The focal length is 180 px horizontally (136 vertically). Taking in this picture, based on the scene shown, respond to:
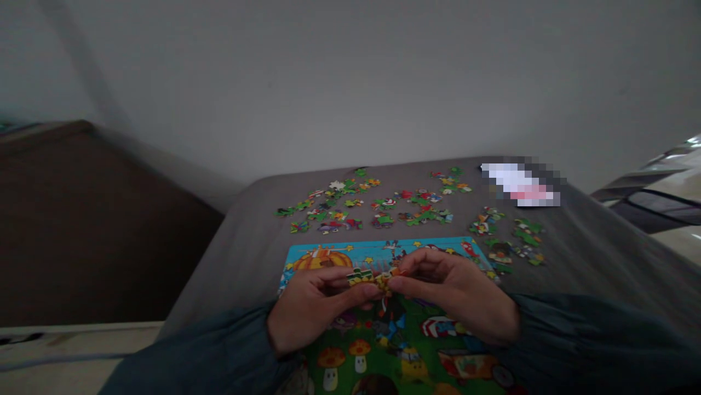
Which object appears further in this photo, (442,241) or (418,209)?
(418,209)

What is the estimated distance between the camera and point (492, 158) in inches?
17.74

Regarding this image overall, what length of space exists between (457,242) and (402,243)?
0.283ft

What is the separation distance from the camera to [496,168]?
0.384m

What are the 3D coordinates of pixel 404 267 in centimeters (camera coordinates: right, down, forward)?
(5.4, 10.0, 19.2)

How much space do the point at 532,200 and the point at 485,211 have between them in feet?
0.322

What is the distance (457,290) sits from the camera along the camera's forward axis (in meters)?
0.162

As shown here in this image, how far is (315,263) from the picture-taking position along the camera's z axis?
26.9 centimetres

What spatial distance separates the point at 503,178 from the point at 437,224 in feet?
0.691

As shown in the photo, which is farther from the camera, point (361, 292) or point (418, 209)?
point (418, 209)

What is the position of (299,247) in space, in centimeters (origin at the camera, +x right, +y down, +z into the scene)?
(-9.3, 10.9, 29.2)

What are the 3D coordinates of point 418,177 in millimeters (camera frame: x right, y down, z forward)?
(145, -63, 405)

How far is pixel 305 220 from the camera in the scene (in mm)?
335

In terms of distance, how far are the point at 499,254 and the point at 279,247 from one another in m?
0.345

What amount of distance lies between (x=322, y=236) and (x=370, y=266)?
10.4 cm

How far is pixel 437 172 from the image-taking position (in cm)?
41.2

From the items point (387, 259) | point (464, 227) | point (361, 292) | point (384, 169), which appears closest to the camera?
point (361, 292)

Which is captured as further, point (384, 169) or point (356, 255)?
point (384, 169)

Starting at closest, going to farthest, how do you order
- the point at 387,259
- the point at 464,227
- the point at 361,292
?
the point at 361,292, the point at 387,259, the point at 464,227

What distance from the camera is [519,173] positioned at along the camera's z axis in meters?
0.353

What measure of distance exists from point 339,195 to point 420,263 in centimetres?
23.2

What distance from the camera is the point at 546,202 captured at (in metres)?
0.321

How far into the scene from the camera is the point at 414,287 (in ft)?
0.564
